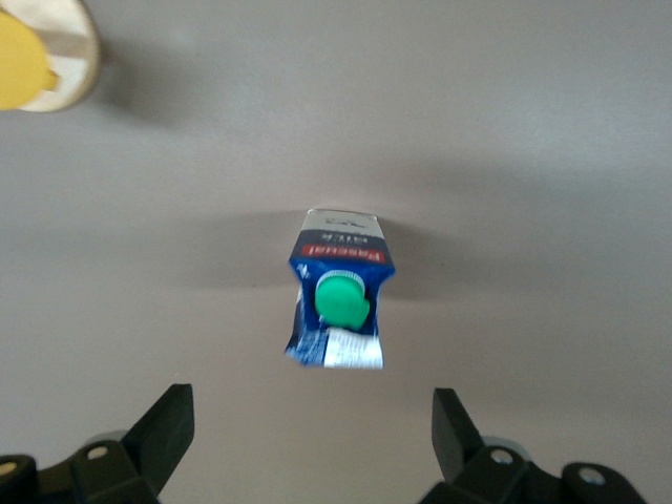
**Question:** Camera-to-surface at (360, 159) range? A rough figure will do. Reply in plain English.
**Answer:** Roughly 43 centimeters from the viewpoint.

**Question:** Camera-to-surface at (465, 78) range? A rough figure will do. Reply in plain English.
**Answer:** Roughly 41 centimeters from the viewpoint.

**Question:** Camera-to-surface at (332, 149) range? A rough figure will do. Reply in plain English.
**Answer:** Roughly 43 centimeters from the viewpoint.

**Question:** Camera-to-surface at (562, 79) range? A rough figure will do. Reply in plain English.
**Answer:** Roughly 41 centimeters from the viewpoint.

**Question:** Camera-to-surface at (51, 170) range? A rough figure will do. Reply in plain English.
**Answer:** Roughly 43 centimeters from the viewpoint.

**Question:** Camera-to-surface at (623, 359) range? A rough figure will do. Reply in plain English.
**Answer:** Roughly 50 centimeters from the viewpoint.

